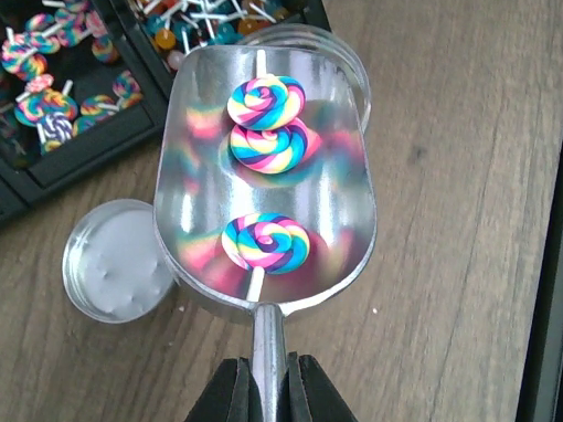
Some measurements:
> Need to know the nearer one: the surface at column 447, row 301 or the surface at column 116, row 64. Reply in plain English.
The surface at column 447, row 301 is closer to the camera.
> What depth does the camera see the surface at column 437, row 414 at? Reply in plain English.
Approximately 25.5 cm.
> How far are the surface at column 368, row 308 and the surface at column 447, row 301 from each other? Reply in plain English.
I get 4.9 cm.
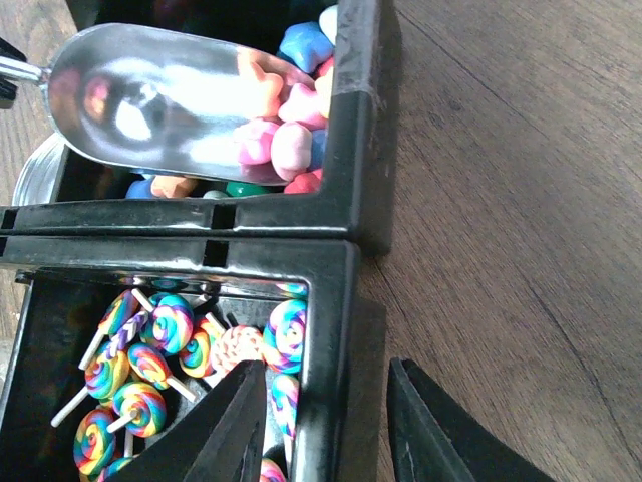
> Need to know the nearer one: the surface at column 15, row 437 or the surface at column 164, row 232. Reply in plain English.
The surface at column 164, row 232 is closer to the camera.
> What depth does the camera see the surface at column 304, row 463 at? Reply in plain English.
Approximately 8.0 cm.
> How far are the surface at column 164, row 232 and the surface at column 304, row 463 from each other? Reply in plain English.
I get 6.7 cm.
